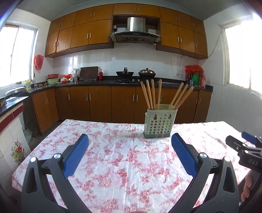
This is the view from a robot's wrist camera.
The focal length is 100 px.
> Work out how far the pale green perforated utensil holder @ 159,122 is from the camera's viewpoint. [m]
approx. 0.404 m
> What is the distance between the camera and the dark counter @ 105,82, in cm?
approx. 159.9 cm
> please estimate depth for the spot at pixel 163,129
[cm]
approx. 42.1 cm
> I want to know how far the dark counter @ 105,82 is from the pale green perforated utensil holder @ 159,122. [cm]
approx. 139.5 cm
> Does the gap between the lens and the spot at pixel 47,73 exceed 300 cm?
no
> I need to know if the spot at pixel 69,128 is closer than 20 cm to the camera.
no
